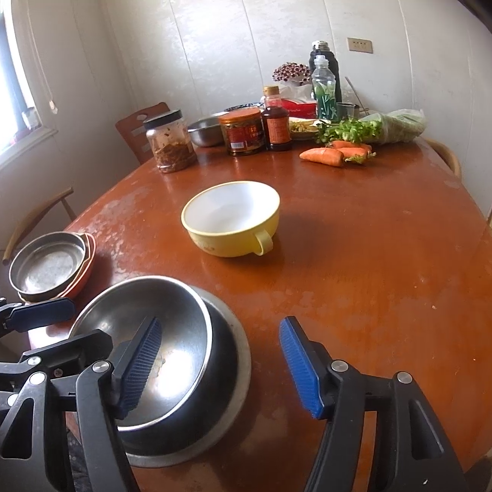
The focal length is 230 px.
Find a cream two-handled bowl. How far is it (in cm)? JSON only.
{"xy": [230, 219], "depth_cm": 30.4}
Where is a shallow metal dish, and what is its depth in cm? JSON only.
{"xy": [45, 267], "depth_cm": 29.2}
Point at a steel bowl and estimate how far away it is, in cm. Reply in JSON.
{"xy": [204, 132], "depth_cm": 55.9}
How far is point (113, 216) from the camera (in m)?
0.425
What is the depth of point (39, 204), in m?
0.821
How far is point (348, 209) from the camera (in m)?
0.285
